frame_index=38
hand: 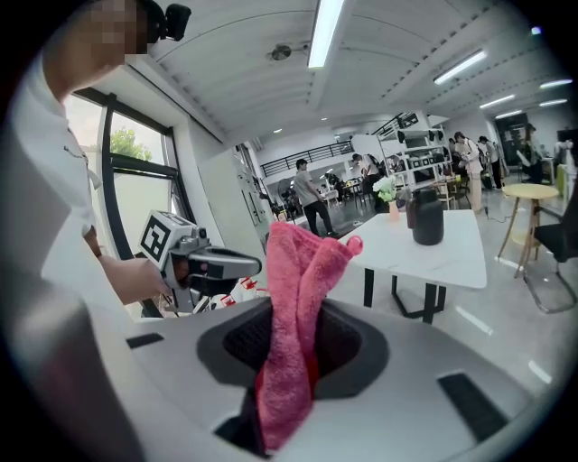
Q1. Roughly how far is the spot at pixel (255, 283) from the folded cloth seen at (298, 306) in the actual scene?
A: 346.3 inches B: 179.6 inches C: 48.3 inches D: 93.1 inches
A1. C

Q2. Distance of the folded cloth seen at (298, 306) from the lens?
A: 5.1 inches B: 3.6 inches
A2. B

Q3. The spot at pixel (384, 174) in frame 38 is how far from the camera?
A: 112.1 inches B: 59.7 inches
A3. A

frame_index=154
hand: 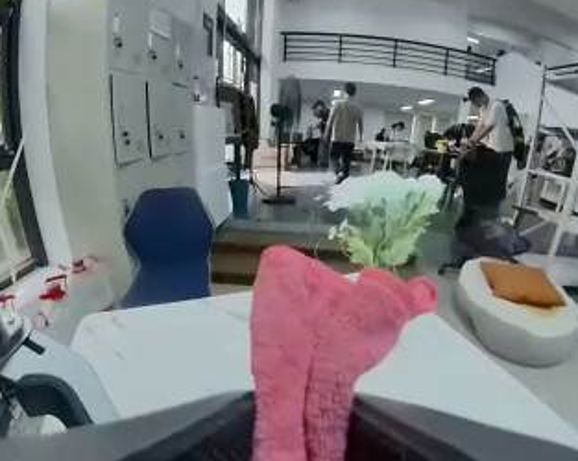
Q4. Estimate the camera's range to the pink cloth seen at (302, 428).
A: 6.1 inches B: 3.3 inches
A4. B

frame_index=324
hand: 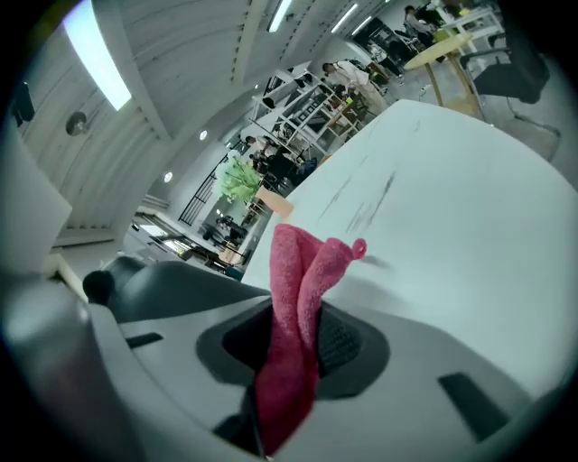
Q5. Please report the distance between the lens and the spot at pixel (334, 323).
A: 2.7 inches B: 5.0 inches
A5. A

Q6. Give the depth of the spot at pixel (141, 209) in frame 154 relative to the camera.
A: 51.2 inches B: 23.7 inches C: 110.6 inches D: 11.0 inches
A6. A

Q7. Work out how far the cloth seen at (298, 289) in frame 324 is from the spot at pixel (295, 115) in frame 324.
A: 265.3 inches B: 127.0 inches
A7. B

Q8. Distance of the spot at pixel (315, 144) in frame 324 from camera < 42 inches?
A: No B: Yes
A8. A

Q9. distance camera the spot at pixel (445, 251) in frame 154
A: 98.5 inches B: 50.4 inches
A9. A

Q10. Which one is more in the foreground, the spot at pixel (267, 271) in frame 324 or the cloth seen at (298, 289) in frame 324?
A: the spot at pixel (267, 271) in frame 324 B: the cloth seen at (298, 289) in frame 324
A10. B

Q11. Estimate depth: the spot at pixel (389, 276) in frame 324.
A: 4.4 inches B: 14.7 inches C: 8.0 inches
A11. A

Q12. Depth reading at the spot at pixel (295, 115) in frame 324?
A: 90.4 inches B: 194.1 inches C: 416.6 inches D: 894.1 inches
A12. A

